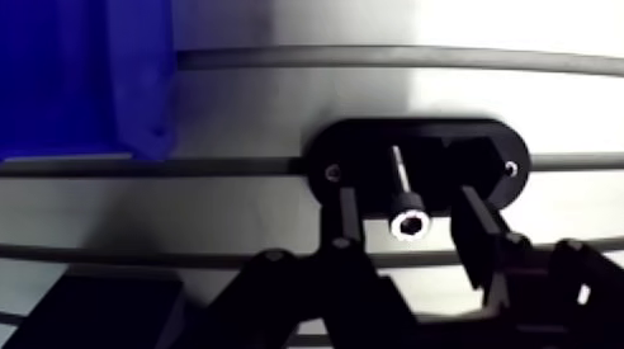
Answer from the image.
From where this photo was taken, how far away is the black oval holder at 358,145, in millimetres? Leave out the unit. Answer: 212
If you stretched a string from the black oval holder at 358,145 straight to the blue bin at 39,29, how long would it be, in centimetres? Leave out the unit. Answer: 16.0
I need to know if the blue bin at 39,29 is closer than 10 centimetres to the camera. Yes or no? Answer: No.
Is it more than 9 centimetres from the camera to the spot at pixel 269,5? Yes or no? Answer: Yes.
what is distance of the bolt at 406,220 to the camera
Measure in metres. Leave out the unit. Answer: 0.177
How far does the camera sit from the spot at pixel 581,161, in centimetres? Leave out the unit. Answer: 22.9
